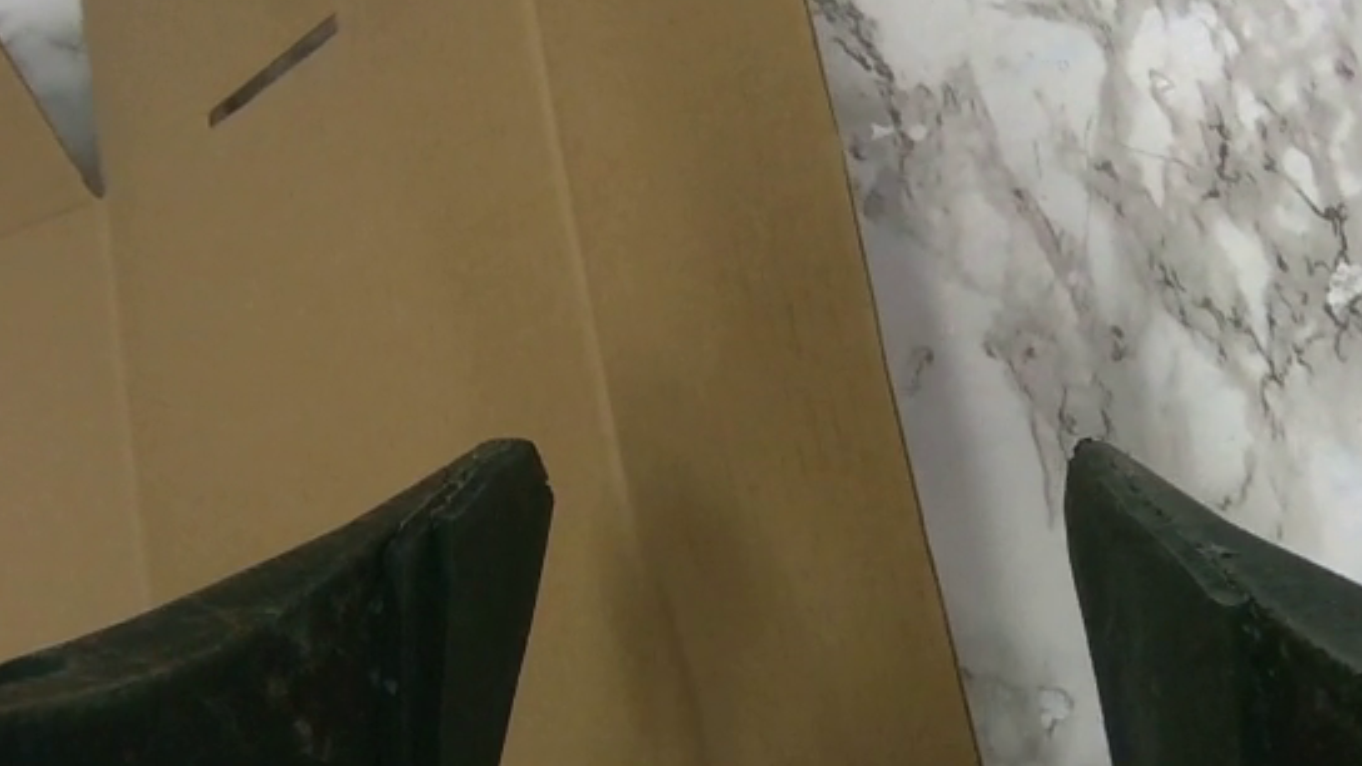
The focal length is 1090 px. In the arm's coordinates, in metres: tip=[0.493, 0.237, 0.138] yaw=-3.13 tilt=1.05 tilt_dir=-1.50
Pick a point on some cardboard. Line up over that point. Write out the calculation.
Cardboard: pixel (469, 221)
Spot straight below the gripper: (810, 467)
Gap right in the picture ≈ -0.067 m
Gap up in the picture ≈ 0.048 m
Picture right, in the arm's axes = (cos(yaw), sin(yaw)) = (cos(-3.13), sin(-3.13)) = (-1.000, -0.012)
Picture up, in the arm's axes = (-sin(yaw), cos(yaw)) = (0.012, -1.000)
Move = gap right * picture right + gap up * picture up = -0.067 * (-1.000, -0.012) + 0.048 * (0.012, -1.000) = (0.068, -0.047) m
Target = tip + move = (0.493, 0.237) + (0.068, -0.047) = (0.561, 0.190) m
Distance to move = sqrt(0.068^2 + (-0.047)^2) = 0.083 m
Lined up before moving (within 0.02 m)? 0.083 >= 0.02, so no
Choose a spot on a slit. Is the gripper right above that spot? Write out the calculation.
Slit: pixel (314, 38)
Spot straight below the gripper: (810, 467)
Gap right in the picture ≈ -0.114 m
Gap up in the picture ≈ 0.095 m
Picture right, in the arm's axes = (cos(yaw), sin(yaw)) = (cos(-3.13), sin(-3.13)) = (-1.000, -0.012)
Picture up, in the arm's axes = (-sin(yaw), cos(yaw)) = (0.012, -1.000)
Move = gap right * picture right + gap up * picture up = -0.114 * (-1.000, -0.012) + 0.095 * (0.012, -1.000) = (0.115, -0.094) m
Target = tip + move = (0.493, 0.237) + (0.115, -0.094) = (0.608, 0.143) m
Distance to move = sqrt(0.115^2 + (-0.094)^2) = 0.149 m
Lined up (within 0.02 m)? 0.149 >= 0.02, so no
